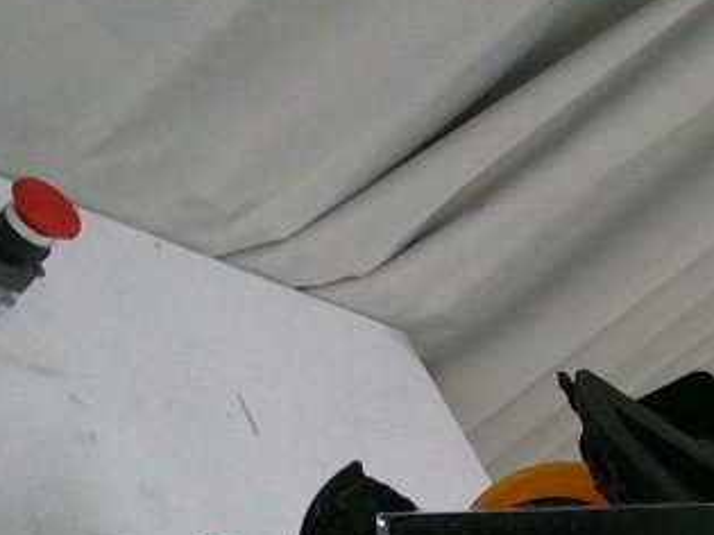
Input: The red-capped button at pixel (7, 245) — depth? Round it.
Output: Estimated at 48 cm.
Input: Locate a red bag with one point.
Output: I'd need a view that shows the red bag, and this one doesn't.
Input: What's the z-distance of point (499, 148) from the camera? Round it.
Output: The depth is 77 cm.
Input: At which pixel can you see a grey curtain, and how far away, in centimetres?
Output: (533, 73), 74 cm
